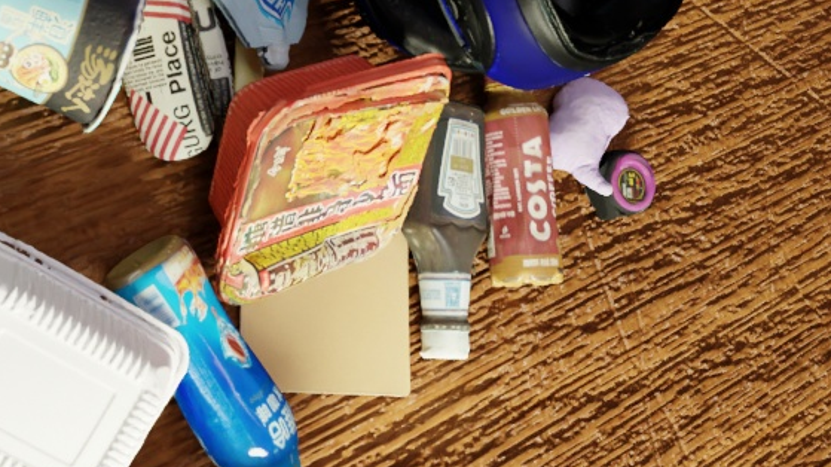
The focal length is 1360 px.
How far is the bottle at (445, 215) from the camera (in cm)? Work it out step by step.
Endpoints: (467, 104), (426, 359)
Real span: about 19.9 cm
Apparent span = sqrt((467 - 426)^2 + (359 - 104)^2) = 258 px
Depth = focal length * real span / apparent span = 1360 * 19.9 / 258 = 104.9 cm
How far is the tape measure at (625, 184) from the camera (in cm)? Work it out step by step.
Endpoints: (585, 189), (656, 188)
Real span: about 6.0 cm
Apparent span = sqrt((656 - 585)^2 + (189 - 188)^2) = 71 px
Depth = focal length * real span / apparent span = 1360 * 6.0 / 71 = 114.9 cm
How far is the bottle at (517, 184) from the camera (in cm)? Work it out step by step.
Endpoints: (511, 87), (524, 286)
Real span: about 15.9 cm
Apparent span = sqrt((524 - 511)^2 + (286 - 87)^2) = 199 px
Depth = focal length * real span / apparent span = 1360 * 15.9 / 199 = 108.7 cm
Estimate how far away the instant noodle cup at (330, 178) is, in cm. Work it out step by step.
Endpoints: (442, 58), (225, 300)
Real span: about 22.3 cm
Apparent span = sqrt((442 - 225)^2 + (300 - 58)^2) = 325 px
Depth = focal length * real span / apparent span = 1360 * 22.3 / 325 = 93.3 cm
